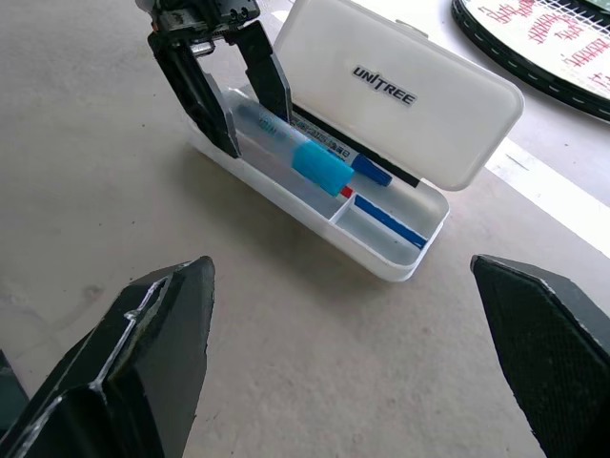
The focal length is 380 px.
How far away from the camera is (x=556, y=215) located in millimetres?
313

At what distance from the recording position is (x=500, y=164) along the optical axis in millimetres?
337

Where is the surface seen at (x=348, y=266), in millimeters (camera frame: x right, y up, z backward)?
(32, -24, -245)

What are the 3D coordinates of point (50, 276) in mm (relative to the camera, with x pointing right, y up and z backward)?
(-142, -27, -212)

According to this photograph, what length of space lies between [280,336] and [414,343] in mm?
80

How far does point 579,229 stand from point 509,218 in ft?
0.211

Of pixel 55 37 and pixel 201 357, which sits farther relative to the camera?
pixel 55 37

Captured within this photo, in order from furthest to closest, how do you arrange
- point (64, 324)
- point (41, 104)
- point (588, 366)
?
1. point (41, 104)
2. point (64, 324)
3. point (588, 366)

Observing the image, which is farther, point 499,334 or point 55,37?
point 55,37

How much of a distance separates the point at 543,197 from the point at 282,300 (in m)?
0.253

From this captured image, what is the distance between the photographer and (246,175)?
26.1 centimetres

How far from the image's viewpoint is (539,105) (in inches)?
16.24

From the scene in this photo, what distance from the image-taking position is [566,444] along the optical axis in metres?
0.065

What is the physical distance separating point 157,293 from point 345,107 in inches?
10.34

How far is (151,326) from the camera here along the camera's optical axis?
64 millimetres

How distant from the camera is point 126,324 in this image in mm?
64

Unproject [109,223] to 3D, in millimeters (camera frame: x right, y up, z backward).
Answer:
(-121, 4, -236)

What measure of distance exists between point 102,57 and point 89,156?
0.403ft

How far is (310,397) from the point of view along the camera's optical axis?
0.197 meters

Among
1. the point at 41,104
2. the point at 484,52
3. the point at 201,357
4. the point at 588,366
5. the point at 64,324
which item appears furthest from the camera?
the point at 484,52

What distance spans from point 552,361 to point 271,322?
164 mm

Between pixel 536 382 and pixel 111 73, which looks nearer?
pixel 536 382

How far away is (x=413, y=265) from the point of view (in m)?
0.233
